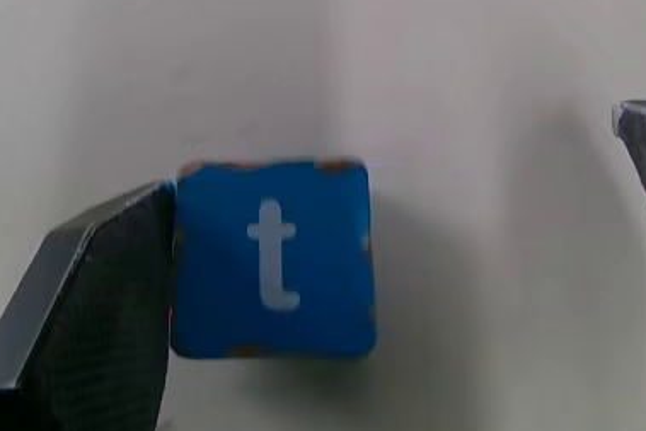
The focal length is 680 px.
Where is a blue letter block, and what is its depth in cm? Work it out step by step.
Position in the image: (273, 235)
Edges: (178, 258), (370, 258)
Span in the image = 370 - 178 = 192 px
Physical span ≈ 2.8 cm
Depth = focal length * physical span / span in the image = 680 * 2.8 / 192 = 9.9 cm
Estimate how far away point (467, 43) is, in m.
0.125
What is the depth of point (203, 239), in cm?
10.0
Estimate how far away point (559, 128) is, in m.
0.119
